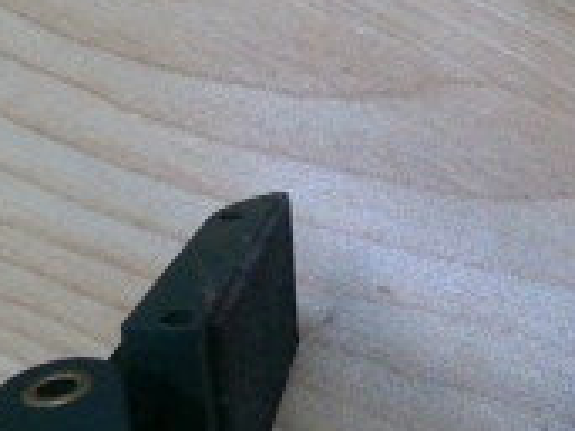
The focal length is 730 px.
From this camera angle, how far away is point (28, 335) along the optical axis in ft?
0.384

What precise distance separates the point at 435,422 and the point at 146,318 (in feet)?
0.159

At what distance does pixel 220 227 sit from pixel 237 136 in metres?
0.044

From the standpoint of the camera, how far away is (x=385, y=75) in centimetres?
13.2

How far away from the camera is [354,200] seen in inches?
4.72

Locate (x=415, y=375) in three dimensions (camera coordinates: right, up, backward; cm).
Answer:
(1.9, -2.3, -10.4)

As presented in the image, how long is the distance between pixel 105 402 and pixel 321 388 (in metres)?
0.046

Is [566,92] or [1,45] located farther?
[1,45]

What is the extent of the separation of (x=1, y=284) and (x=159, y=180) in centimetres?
2.8

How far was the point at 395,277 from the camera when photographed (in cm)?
11.2

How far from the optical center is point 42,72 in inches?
5.62

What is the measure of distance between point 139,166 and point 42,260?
0.070ft

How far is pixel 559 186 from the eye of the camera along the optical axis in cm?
11.5

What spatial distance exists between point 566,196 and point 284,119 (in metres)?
0.050

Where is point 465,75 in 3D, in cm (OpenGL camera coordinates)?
(3.2, 2.5, -12.9)

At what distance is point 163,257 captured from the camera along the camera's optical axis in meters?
0.120

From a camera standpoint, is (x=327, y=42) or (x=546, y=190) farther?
(x=327, y=42)

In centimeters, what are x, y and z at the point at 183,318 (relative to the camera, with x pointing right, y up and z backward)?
(-0.9, -1.0, -7.0)

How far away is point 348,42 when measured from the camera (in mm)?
137

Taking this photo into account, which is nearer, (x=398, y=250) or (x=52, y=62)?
(x=398, y=250)

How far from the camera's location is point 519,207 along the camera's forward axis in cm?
11.4
